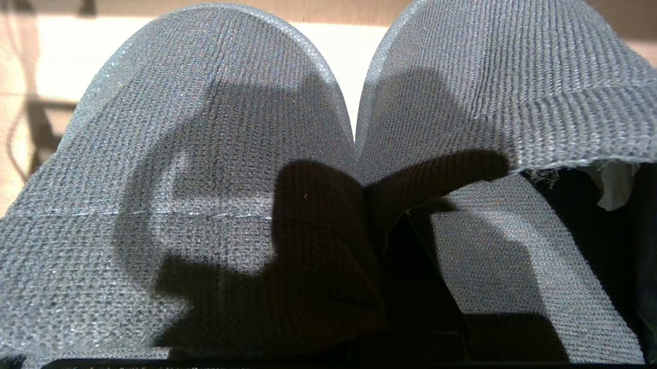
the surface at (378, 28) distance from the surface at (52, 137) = 0.53 m
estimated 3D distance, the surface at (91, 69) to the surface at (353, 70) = 0.40 m
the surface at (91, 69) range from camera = 0.50 m
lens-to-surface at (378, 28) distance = 0.48 m
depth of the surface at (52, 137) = 0.52 m
